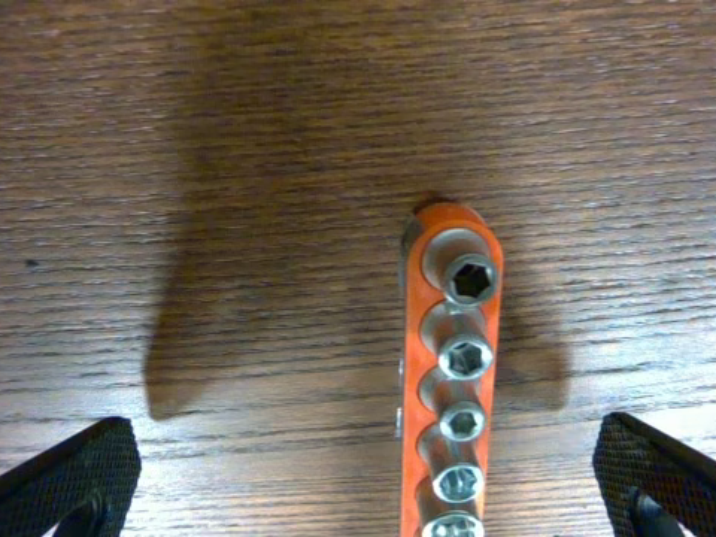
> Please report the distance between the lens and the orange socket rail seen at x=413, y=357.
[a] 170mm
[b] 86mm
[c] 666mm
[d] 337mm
[b]
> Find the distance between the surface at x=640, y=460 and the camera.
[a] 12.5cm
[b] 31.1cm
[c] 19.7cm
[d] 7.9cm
[d]
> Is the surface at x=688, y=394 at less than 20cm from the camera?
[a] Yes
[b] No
[a]
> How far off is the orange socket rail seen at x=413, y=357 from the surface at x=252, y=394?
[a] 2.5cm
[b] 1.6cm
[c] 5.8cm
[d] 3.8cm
[d]
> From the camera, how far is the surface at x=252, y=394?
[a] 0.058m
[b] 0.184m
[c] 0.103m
[c]
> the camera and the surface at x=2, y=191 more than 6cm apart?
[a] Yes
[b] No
[a]
